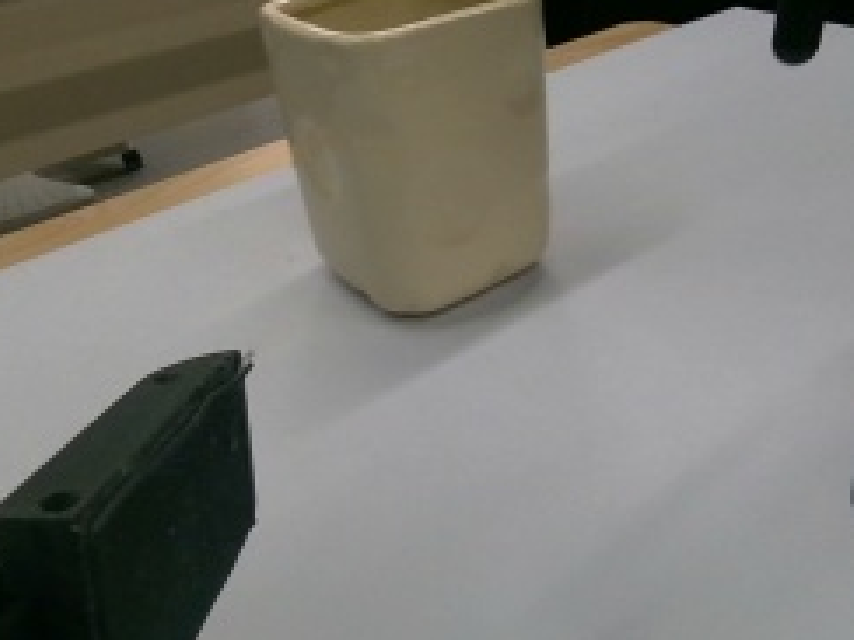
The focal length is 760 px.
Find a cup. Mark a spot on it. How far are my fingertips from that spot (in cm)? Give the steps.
Where the fingertips would meet: pixel (538, 396), depth ≈ 11.4 cm
Cup: pixel (407, 47), depth ≈ 23.0 cm
Forward = object depth - fingertip depth = 23.0 - 11.4 = 11.6 cm
Right of the fingertips ≈ -3.0 cm
Down from the fingertips ≈ -9.8 cm
Straight-line distance = sqrt(forward^2 + right^2 + down^2) = sqrt(11.6^2 + (-3.0)^2 + (-9.8)^2) = 15.5 cm
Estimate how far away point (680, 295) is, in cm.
29.3
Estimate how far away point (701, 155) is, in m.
0.389
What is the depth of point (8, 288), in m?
0.345
